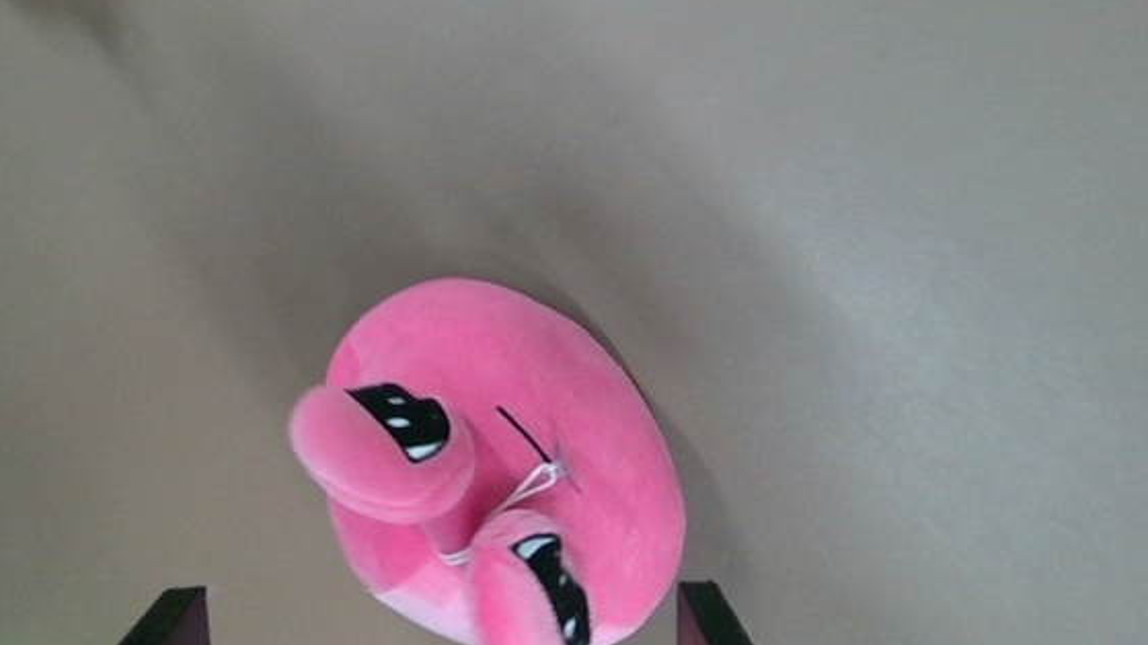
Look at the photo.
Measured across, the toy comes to 18.3 cm.
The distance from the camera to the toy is 29.7 cm.
